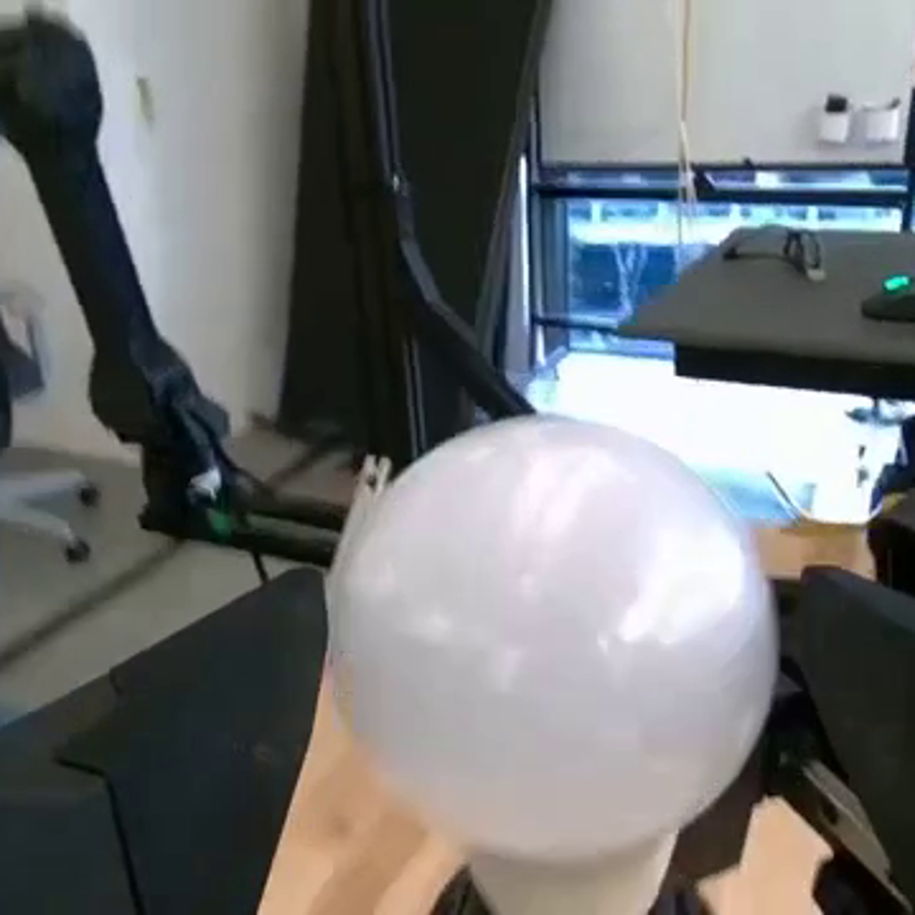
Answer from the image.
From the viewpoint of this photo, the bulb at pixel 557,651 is 10 cm away.
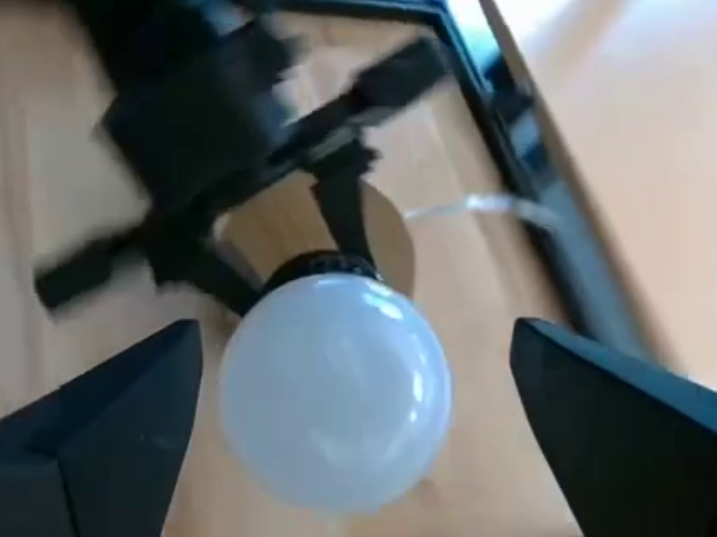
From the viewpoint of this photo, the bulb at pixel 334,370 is 14 cm away.
